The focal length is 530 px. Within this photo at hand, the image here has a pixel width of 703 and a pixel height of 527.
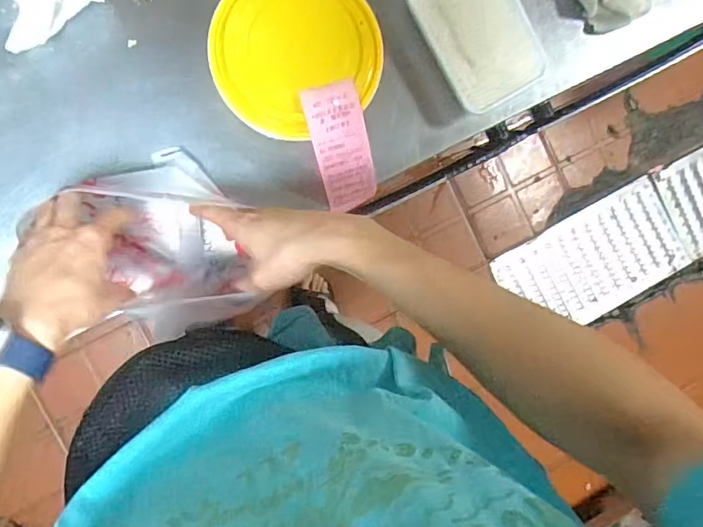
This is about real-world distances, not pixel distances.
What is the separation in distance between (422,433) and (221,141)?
396 mm

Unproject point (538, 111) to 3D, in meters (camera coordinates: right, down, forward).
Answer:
(0.264, -0.216, 0.770)

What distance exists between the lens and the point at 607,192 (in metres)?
1.525

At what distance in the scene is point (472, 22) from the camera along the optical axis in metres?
0.583

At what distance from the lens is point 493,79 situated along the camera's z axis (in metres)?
0.587

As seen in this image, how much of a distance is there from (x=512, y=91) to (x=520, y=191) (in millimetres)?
901

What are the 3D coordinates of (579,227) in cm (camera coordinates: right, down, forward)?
(62.8, -10.1, 150.9)

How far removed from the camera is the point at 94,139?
21.44 inches

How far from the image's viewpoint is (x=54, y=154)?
1.753 ft

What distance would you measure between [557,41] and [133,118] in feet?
1.618

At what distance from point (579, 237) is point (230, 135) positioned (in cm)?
122.6

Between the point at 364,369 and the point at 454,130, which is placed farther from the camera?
the point at 454,130

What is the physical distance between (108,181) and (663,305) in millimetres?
1524

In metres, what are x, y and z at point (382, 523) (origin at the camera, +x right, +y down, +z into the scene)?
(0.013, 0.111, 0.225)

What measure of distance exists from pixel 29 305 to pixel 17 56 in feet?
1.027

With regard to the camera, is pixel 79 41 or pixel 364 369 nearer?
pixel 364 369

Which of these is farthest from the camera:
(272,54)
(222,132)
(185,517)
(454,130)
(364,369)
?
(454,130)

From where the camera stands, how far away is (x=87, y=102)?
538mm

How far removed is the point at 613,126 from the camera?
4.852ft

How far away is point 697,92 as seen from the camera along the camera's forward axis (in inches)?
59.27

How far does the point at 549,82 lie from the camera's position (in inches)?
24.90

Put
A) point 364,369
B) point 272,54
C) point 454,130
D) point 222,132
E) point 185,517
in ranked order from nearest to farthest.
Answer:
1. point 185,517
2. point 364,369
3. point 272,54
4. point 222,132
5. point 454,130
